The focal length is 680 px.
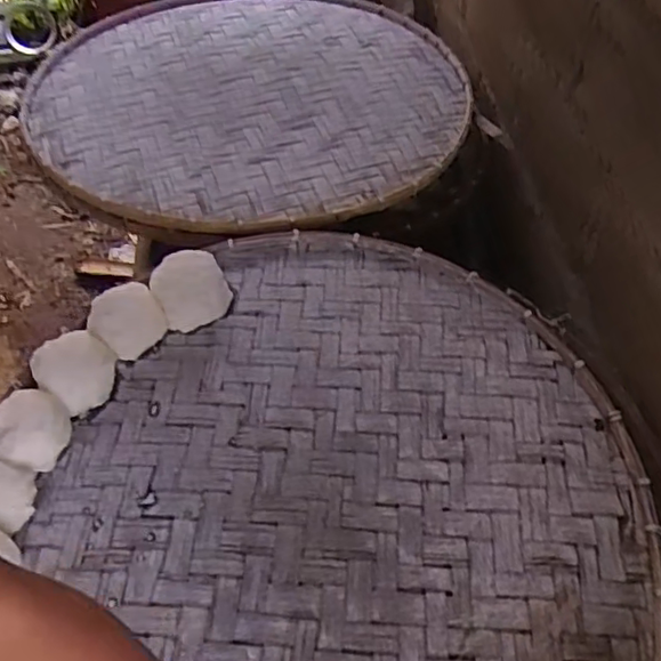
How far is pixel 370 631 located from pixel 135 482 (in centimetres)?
27.5

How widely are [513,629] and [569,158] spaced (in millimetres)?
609

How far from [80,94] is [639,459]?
3.021 feet

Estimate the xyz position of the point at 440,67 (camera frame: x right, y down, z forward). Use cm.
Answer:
(18.9, -45.2, 114.6)

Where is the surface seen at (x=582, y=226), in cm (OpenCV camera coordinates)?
(33.3, -13.7, 88.4)

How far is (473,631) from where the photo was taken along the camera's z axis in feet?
2.12

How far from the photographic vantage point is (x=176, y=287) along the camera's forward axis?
747 mm

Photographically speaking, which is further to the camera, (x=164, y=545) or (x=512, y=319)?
(x=512, y=319)

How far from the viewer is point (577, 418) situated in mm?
757

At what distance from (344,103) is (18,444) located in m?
0.67

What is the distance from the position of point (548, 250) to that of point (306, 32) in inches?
23.32

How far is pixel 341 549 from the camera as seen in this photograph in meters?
0.68

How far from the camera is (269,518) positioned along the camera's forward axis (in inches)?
27.07

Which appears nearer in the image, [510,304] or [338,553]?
[338,553]

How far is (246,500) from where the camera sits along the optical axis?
697 millimetres

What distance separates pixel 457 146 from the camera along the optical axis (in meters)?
1.00

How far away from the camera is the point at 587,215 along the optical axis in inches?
34.22

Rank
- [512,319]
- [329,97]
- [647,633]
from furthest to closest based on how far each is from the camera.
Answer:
[329,97], [512,319], [647,633]

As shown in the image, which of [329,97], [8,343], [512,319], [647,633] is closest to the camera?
[647,633]

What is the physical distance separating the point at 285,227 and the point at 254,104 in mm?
276

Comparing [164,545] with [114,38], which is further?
[114,38]

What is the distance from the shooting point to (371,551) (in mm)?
679

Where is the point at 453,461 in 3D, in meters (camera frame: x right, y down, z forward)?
(0.132, 0.140, 0.731)
